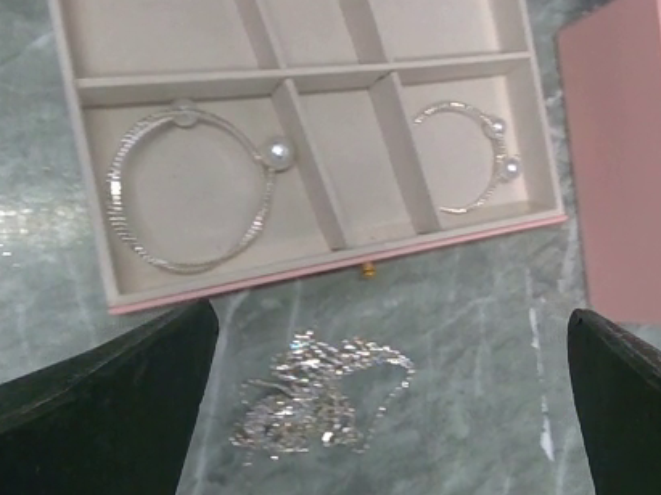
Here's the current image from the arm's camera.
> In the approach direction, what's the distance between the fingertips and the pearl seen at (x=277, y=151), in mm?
approx. 127 mm
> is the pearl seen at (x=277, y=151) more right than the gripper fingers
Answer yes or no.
no
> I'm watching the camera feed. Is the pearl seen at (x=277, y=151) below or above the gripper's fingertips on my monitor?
above
